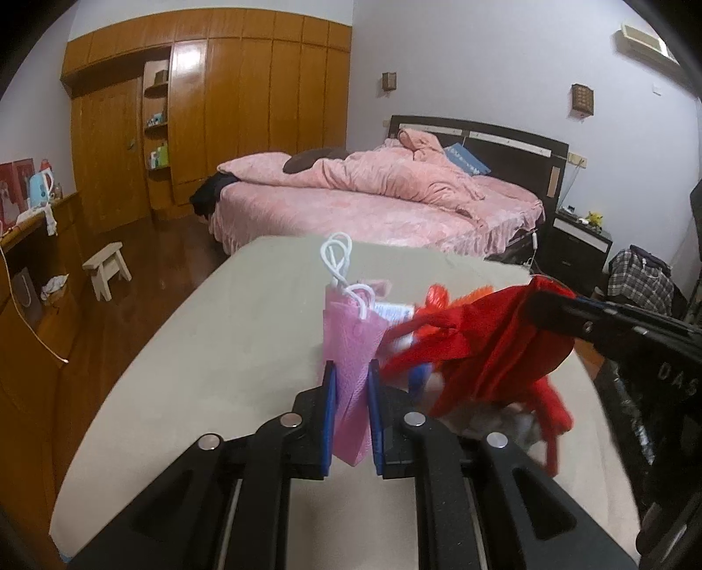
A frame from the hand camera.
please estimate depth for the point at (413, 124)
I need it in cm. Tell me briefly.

The point at (413, 124) lies at roughly 236.6 centimetres from the camera.

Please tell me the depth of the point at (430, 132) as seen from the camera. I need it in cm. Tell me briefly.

From the viewpoint of this photo, the point at (430, 132) is 225.9 centimetres away.

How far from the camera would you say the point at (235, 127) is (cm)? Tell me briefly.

From the viewpoint of this photo, the point at (235, 127) is 231.0 centimetres away.

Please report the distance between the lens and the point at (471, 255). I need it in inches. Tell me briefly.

In camera coordinates, the point at (471, 255) has a depth of 39.4 inches.

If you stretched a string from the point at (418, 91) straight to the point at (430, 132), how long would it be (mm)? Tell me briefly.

distance from the point at (418, 91) to the point at (430, 132) is roughly 540 millimetres

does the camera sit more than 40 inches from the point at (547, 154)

Yes

